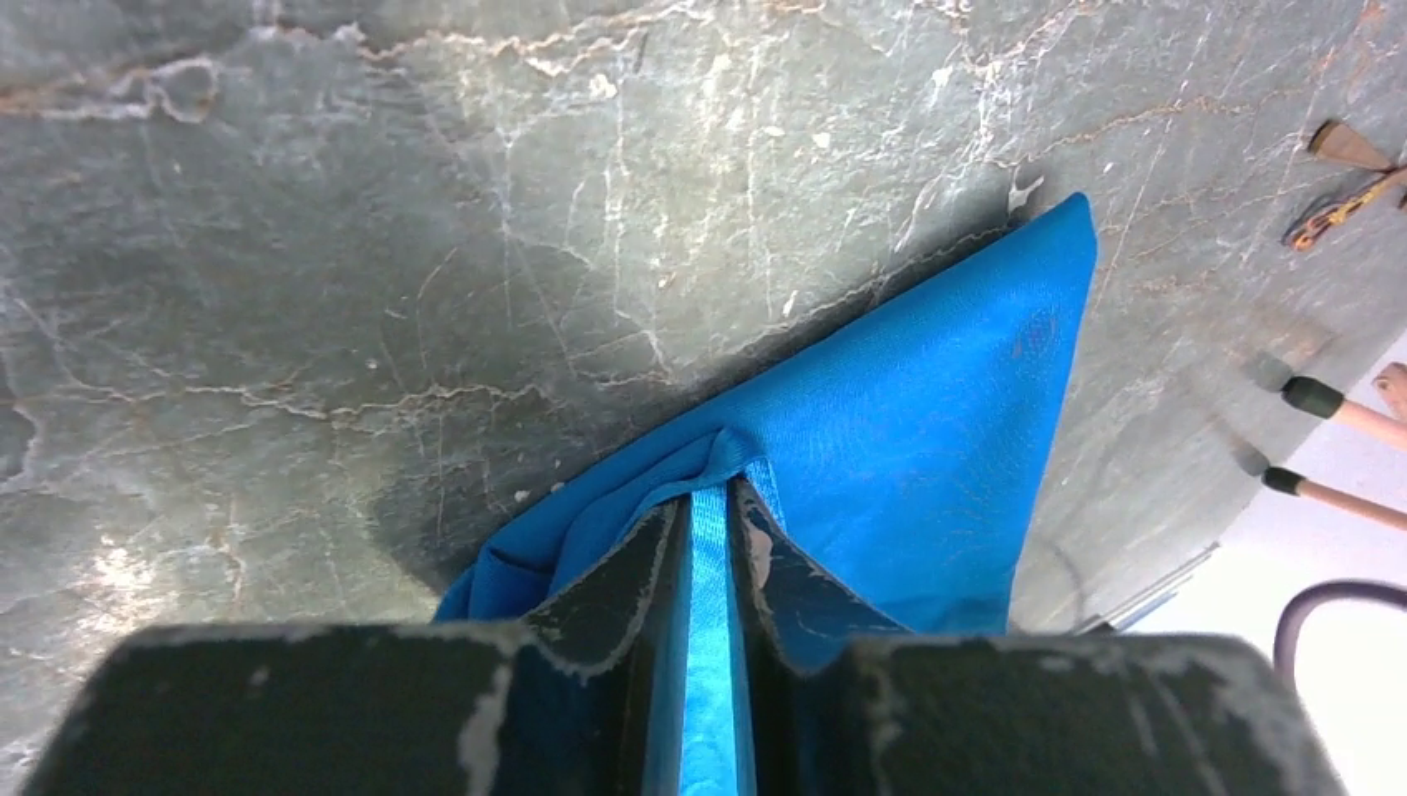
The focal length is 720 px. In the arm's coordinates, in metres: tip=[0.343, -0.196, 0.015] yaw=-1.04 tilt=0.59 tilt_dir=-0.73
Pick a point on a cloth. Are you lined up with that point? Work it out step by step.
Cloth: at (710, 498)
Spot straight below the gripper: (689, 470)
Error right in the picture ≈ -0.002 m
Error up in the picture ≈ 0.006 m (measured parallel to the ground, though from here the point appears below the landing spot)
Picture right, in the arm's axes = (cos(yaw), sin(yaw)) = (cos(-1.04), sin(-1.04)) = (0.506, -0.862)
Picture up, in the arm's axes = (-sin(yaw), cos(yaw)) = (0.862, 0.506)
Move = error right · picture right + error up · picture up = -0.002 · (0.506, -0.862) + 0.006 · (0.862, 0.506) = (0.004, 0.005) m
Goal = tip + move = (0.343, -0.196) + (0.004, 0.005) = (0.347, -0.191) m
Distance to move = √(0.004² + 0.005²) = 0.006 m
Lined up (within 0.02 m)? 0.006 < 0.02, so yes
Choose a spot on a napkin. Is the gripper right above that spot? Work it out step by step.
Napkin: at (931, 415)
Spot straight below the gripper: (689, 470)
Error right in the picture ≈ 0.061 m
Error up in the picture ≈ -0.005 m (measured parallel to the ground, though from here the point appears above the landing spot)
Picture right, in the arm's axes = (cos(yaw), sin(yaw)) = (cos(-1.04), sin(-1.04)) = (0.506, -0.862)
Picture up, in the arm's axes = (-sin(yaw), cos(yaw)) = (0.862, 0.506)
Move = error right · picture right + error up · picture up = 0.061 · (0.506, -0.862) + (-0.005) · (0.862, 0.506) = (0.027, -0.055) m
Goal = tip + move = (0.343, -0.196) + (0.027, -0.055) = (0.370, -0.251) m
Distance to move = √(0.027² + (-0.055)²) = 0.061 m
Lined up (within 0.02 m)? 0.061 ≥ 0.02, so no
